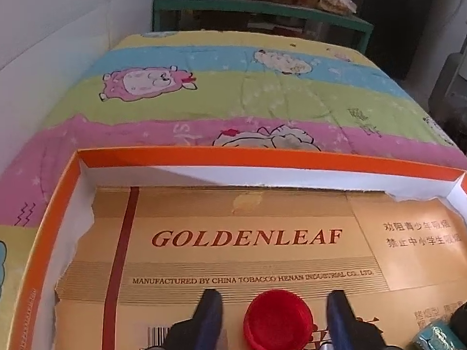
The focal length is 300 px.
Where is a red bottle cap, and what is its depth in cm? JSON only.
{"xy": [277, 329], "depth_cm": 12.3}
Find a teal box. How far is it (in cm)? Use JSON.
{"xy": [441, 343], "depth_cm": 12.6}
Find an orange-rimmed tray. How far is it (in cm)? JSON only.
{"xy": [263, 161], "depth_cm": 18.5}
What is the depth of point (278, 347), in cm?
11.9
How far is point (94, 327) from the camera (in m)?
0.113
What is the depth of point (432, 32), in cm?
173.1
